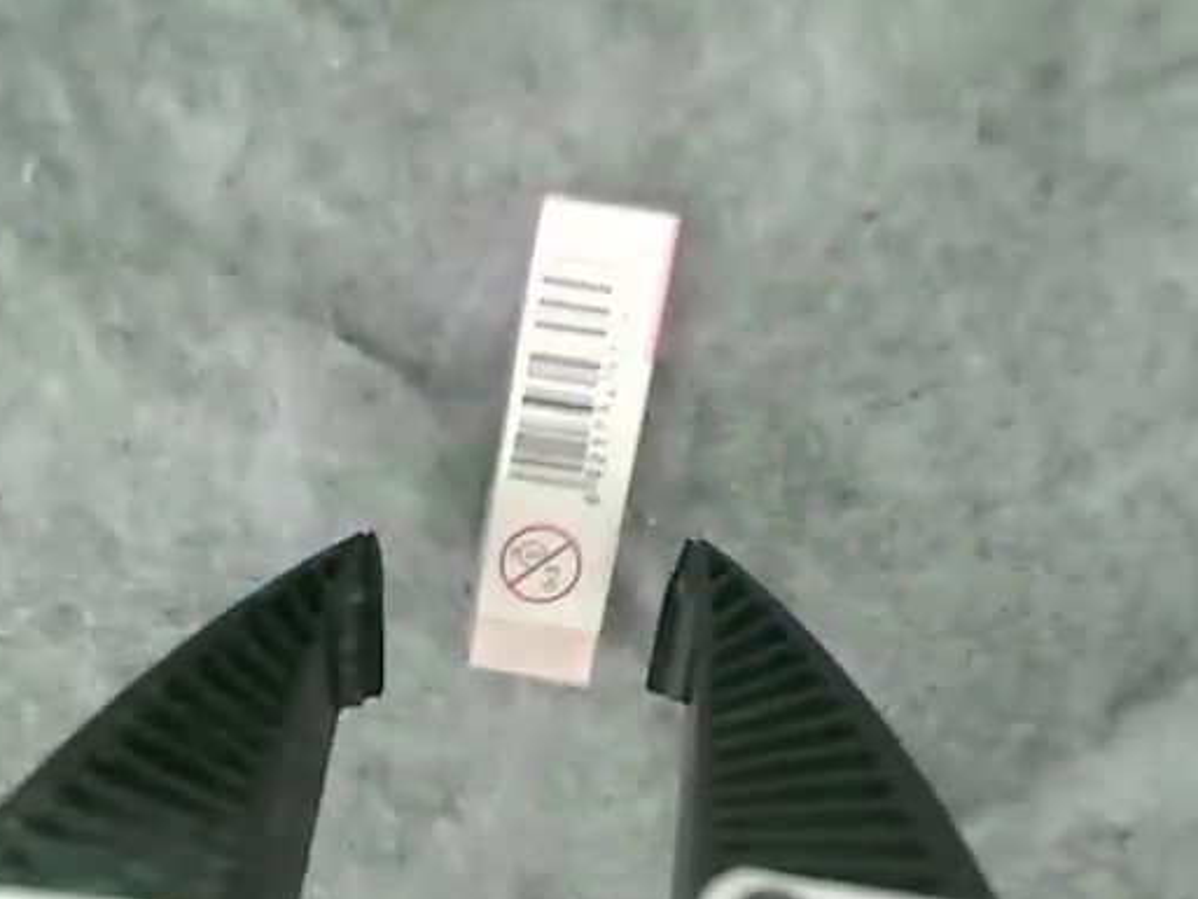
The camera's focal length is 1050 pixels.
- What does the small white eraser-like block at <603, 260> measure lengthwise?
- About 5.8 cm
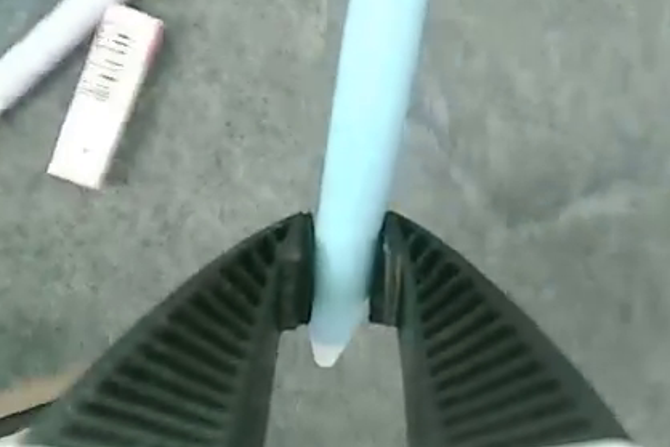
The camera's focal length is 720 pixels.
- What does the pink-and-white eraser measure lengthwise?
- About 5.8 cm
